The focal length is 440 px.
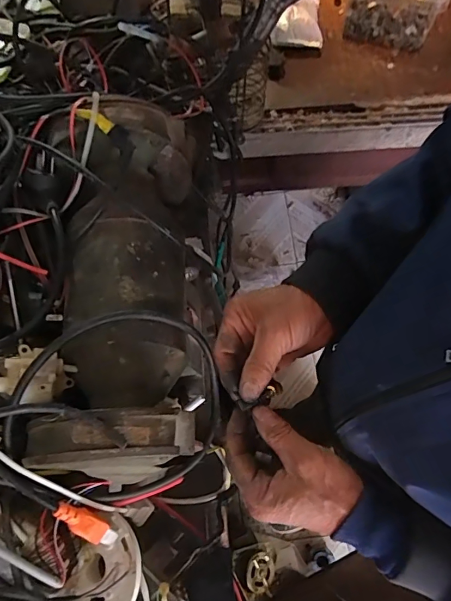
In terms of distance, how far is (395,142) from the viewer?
0.845m

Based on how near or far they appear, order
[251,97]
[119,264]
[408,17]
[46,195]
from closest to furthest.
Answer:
1. [119,264]
2. [46,195]
3. [251,97]
4. [408,17]

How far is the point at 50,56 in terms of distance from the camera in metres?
0.586

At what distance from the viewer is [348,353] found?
33.8 cm

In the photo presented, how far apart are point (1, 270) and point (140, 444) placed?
0.254 m

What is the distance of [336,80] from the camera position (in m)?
0.832

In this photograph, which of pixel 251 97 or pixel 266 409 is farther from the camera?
pixel 251 97

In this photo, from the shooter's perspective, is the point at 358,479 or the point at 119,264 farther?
the point at 119,264

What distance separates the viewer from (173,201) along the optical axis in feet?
1.912

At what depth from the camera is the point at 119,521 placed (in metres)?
0.409

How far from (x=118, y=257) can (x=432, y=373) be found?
291 mm

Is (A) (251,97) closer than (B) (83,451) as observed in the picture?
No

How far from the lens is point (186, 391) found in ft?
1.822

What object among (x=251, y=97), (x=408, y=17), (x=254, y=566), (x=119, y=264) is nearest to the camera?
(x=119, y=264)

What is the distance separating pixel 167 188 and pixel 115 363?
0.853 feet

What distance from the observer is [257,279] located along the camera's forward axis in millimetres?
1591

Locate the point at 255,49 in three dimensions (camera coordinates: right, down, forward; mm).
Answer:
(42, -353, 687)

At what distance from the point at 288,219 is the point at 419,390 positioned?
1570mm

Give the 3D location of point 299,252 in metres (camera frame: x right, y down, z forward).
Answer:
(0.280, -0.166, 1.707)

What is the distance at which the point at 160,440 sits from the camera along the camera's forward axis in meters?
0.337

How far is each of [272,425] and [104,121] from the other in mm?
332

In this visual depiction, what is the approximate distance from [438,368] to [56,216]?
0.377m

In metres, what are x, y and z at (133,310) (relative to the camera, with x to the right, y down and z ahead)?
(-0.083, 0.012, 0.397)
